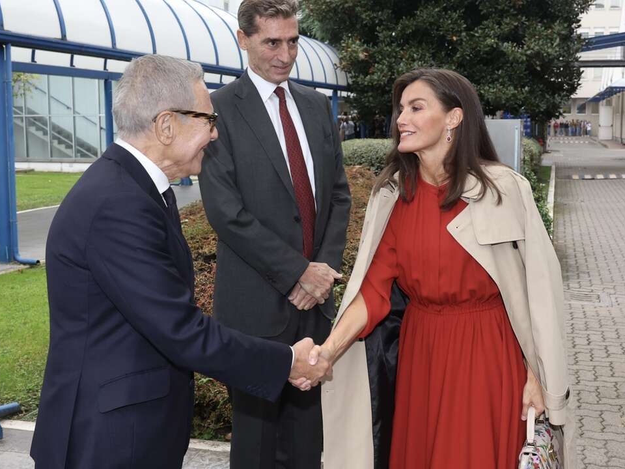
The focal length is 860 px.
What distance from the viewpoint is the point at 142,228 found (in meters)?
2.38

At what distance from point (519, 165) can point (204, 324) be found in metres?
5.85

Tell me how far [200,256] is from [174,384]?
6164 mm

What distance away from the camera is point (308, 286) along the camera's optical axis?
3626 mm

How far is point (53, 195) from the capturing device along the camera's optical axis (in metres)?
22.1

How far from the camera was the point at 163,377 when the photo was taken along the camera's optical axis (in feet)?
8.28

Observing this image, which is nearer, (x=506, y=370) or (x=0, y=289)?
(x=506, y=370)

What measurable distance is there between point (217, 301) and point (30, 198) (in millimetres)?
18453

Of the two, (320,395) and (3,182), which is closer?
(320,395)

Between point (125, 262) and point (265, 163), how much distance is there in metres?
1.43

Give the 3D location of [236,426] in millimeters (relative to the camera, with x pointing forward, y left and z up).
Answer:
(3755, 333, -834)

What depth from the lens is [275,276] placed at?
3597 millimetres

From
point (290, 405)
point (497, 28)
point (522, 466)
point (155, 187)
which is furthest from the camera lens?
point (497, 28)

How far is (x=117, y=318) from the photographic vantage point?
2423 millimetres

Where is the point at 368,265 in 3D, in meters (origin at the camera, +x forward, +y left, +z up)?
(3.37, -0.22, -0.12)

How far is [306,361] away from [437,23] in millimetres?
19460

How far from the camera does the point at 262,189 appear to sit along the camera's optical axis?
368 cm

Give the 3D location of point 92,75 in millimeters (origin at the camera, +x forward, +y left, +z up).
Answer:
(14736, 3766, 2728)

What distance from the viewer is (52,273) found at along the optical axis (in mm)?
2446

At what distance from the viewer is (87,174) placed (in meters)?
2.50

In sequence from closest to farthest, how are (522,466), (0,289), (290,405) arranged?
(522,466)
(290,405)
(0,289)

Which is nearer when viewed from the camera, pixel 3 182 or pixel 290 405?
pixel 290 405

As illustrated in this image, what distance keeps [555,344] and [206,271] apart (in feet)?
17.8
